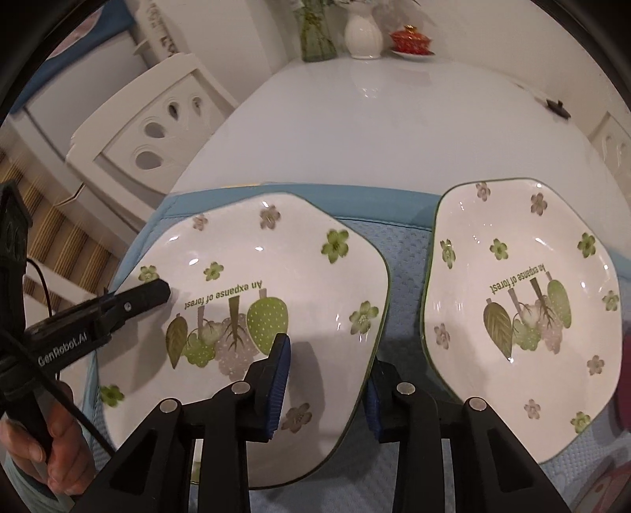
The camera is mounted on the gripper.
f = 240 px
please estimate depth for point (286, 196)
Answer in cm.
Approximately 15.7 cm
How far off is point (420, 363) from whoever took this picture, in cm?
Approximately 12.2 cm
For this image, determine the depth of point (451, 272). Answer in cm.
Approximately 12.4 cm
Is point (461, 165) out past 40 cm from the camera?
No
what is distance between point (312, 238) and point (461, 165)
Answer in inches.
Approximately 6.8 in
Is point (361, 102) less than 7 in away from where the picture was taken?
No
